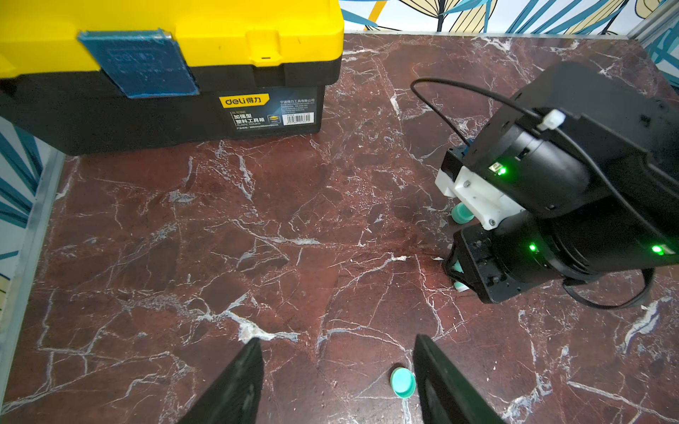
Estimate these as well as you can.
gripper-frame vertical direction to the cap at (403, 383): down
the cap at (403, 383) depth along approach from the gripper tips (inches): 3.6
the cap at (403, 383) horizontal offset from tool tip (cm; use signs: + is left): -7.1
